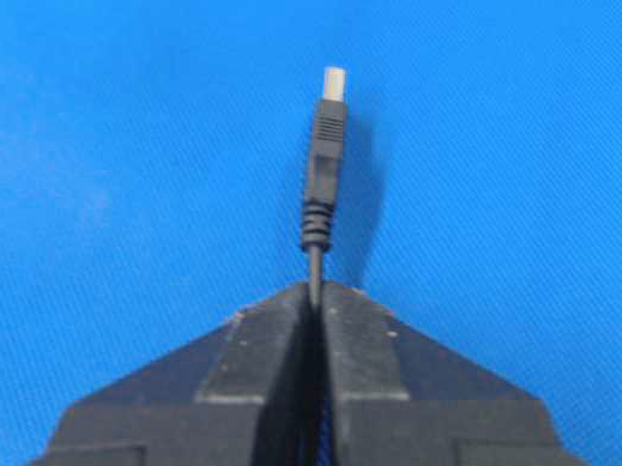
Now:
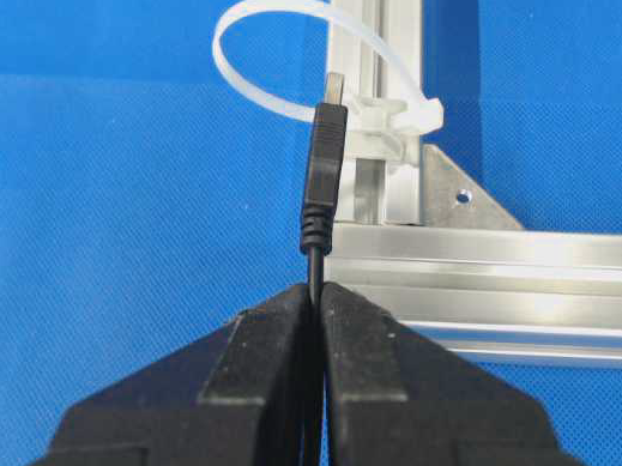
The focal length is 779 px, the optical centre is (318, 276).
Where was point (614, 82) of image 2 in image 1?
out of view
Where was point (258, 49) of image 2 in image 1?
out of view
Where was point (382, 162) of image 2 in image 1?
out of view
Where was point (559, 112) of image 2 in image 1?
out of view
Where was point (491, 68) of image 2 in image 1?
out of view
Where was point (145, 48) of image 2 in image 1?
out of view
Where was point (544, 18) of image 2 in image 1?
out of view
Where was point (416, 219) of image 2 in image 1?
out of view
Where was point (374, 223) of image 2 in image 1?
out of view
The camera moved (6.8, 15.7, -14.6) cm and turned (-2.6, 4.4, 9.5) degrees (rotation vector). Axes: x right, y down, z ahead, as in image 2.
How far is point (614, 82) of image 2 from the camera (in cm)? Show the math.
Same point in image 1: out of view, so can't triangulate
Estimated depth ≈ 26.4 cm
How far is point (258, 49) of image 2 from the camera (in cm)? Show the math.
Same point in image 1: out of view, so can't triangulate
Estimated depth ≈ 27.3 cm
